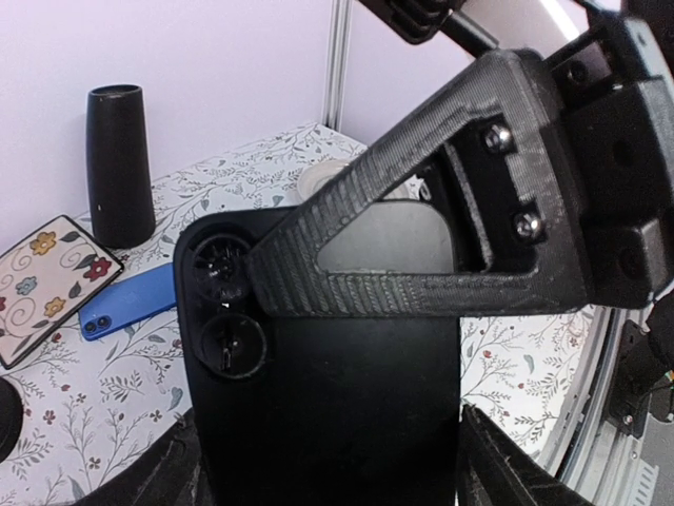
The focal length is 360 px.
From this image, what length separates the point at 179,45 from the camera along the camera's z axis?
48.9 centimetres

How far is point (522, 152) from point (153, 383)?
0.378 metres

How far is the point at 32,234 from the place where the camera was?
0.436 m

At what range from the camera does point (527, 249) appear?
7.4cm

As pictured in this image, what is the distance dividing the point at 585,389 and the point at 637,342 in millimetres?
149

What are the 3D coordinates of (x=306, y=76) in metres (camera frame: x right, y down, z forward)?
(-0.058, -0.375, 0.726)

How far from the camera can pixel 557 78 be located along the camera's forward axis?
73 millimetres

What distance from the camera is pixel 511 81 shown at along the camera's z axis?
0.068 meters

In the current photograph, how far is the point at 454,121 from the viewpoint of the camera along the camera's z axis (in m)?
0.071

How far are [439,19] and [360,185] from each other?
0.071 meters

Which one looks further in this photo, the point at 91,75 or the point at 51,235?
the point at 51,235

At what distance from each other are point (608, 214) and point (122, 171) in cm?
46.9

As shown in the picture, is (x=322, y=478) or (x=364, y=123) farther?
(x=364, y=123)

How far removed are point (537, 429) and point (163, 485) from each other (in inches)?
15.29

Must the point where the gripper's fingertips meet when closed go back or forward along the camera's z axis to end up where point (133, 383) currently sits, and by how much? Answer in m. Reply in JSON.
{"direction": "forward", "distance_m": 0.225}

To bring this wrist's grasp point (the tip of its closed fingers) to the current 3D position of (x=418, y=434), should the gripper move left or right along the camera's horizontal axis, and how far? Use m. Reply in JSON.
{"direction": "right", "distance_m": 0.022}

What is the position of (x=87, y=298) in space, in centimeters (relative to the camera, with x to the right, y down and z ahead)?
(-30.3, 6.3, 36.9)

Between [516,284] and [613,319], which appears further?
[613,319]

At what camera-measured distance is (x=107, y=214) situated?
0.408 m

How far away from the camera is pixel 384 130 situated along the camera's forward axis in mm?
759

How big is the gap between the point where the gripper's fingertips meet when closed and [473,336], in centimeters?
35.8

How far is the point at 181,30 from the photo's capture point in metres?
0.474

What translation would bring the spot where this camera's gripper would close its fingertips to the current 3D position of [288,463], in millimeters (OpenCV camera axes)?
(-12, 4, -12)

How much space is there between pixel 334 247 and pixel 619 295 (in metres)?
0.069

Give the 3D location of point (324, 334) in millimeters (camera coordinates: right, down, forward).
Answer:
(-2, 21, 84)

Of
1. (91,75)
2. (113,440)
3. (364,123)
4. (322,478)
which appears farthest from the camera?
(364,123)

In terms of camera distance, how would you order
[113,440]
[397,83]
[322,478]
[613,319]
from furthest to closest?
[397,83], [613,319], [113,440], [322,478]
